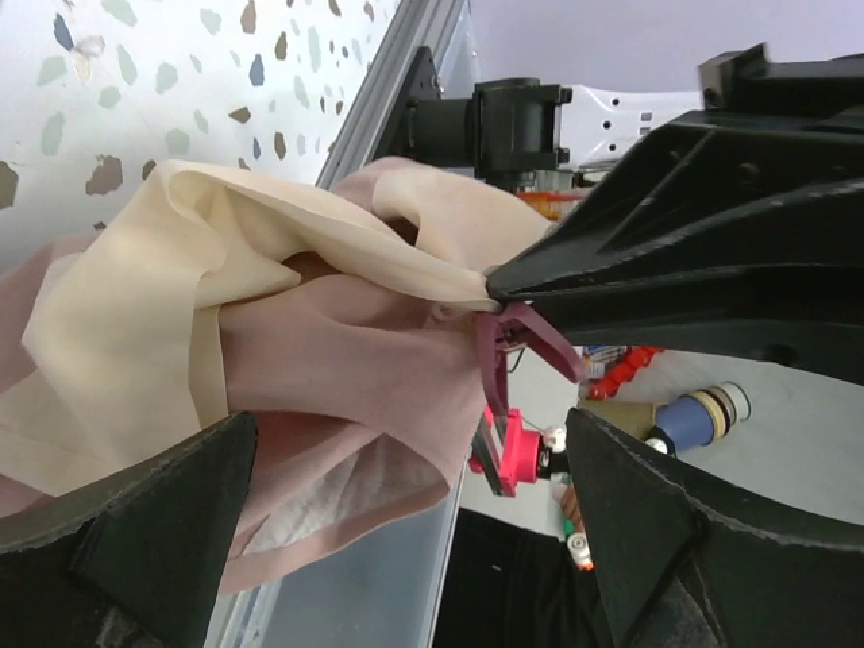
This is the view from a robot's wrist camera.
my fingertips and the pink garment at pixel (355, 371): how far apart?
0.021 metres.
